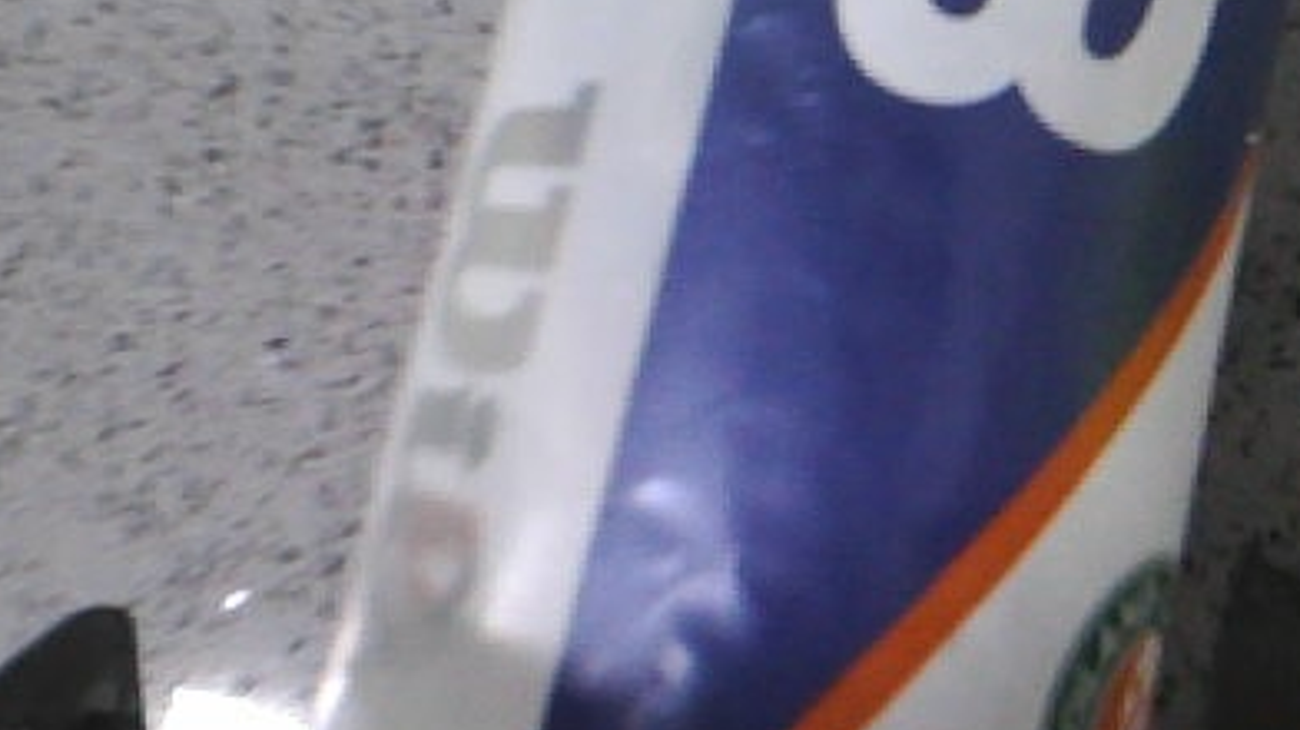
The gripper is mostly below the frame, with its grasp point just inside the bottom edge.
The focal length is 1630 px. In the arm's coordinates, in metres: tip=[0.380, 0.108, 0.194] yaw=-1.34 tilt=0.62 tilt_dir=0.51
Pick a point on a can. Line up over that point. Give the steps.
Can: pixel (731, 721)
Where the gripper would land: (694, 708)
Error right in the image ≈ 0.003 m
Error up in the image ≈ -0.001 m
Image right, in the arm's axes = (cos(yaw), sin(yaw)) = (cos(-1.34), sin(-1.34)) = (0.229, -0.973)
Image up, in the arm's axes = (-sin(yaw), cos(yaw)) = (0.973, 0.229)
Move = error right × image right + error up × image up = 0.003 × (0.229, -0.973) + (-0.001) × (0.973, 0.229) = (0.000, -0.003) m
Goal = tip + move = (0.380, 0.108) + (0.000, -0.003) = (0.380, 0.105) m
Distance to move = √(0.000² + (-0.003)²) = 0.003 m
Lined up before moving (within 0.02 m)? 0.003 < 0.02, so yes
